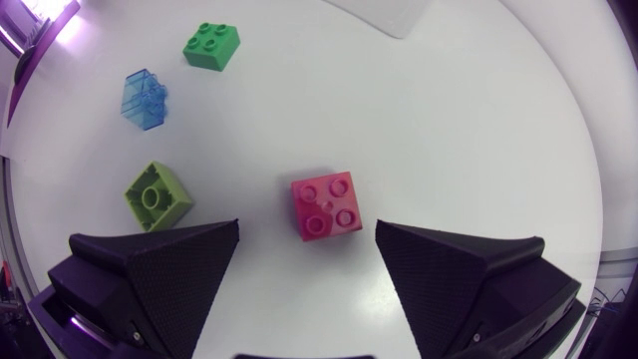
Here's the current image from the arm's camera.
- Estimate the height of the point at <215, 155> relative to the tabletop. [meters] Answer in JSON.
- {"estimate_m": 0.000}
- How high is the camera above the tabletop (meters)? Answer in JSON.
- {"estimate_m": 0.134}
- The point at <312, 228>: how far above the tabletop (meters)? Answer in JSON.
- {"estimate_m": 0.019}
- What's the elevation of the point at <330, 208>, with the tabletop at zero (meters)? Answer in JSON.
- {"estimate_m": 0.019}
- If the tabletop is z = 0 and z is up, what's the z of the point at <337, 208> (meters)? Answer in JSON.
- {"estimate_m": 0.018}
